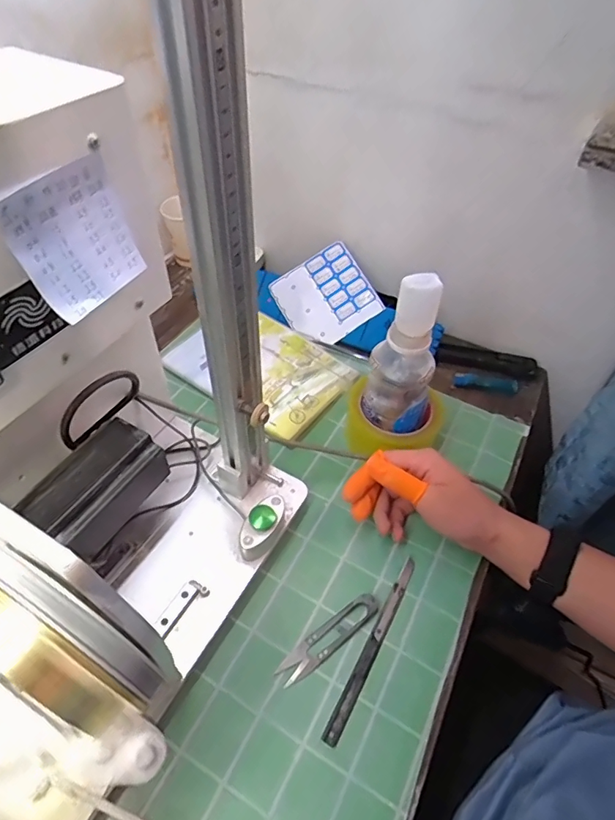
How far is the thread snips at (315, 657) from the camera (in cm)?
40.5
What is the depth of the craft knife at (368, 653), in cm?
40.5
